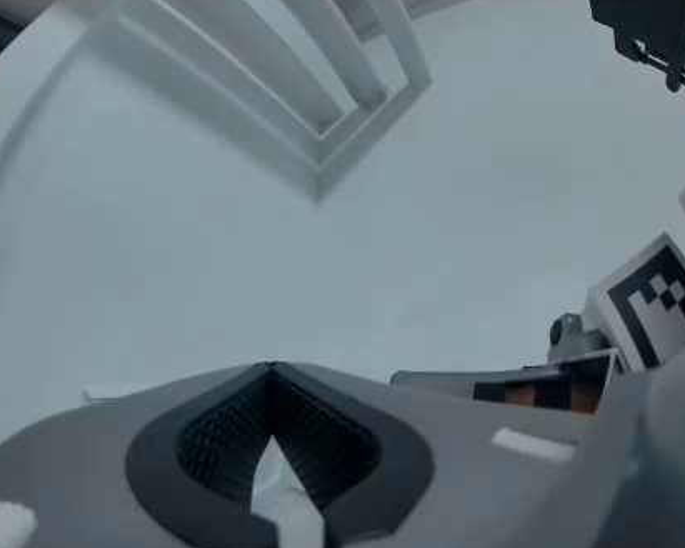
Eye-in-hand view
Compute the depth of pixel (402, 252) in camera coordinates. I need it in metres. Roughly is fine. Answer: approximately 0.78 m
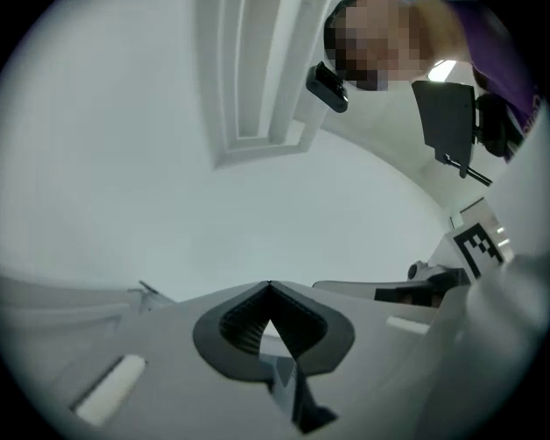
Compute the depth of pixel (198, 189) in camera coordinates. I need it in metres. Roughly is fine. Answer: approximately 0.60 m
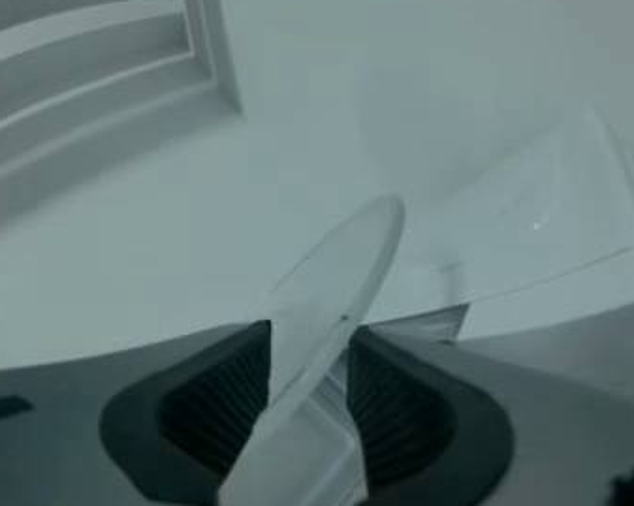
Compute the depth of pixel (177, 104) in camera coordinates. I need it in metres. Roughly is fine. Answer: approximately 0.74 m
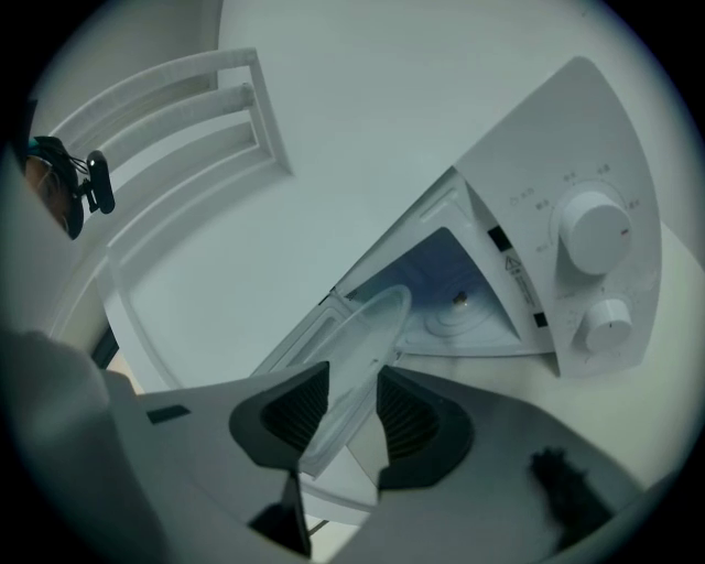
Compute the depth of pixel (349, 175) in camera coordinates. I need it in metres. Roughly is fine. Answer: approximately 0.52 m
